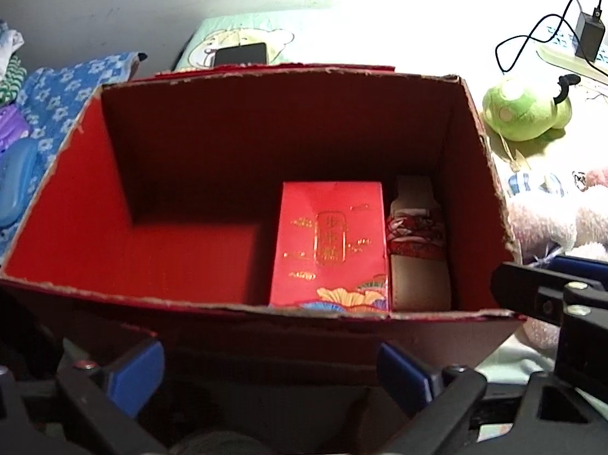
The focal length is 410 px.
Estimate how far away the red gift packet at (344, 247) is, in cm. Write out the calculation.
Physical size ~ 7.7 cm
Opposite edges: (276, 247), (385, 247)
Size in the image = 385 - 276 = 109 px
Depth = focal length * physical size / size in the image = 410 * 7.7 / 109 = 29.0 cm
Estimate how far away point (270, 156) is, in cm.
34.8
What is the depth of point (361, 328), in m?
0.18
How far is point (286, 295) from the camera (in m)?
0.27
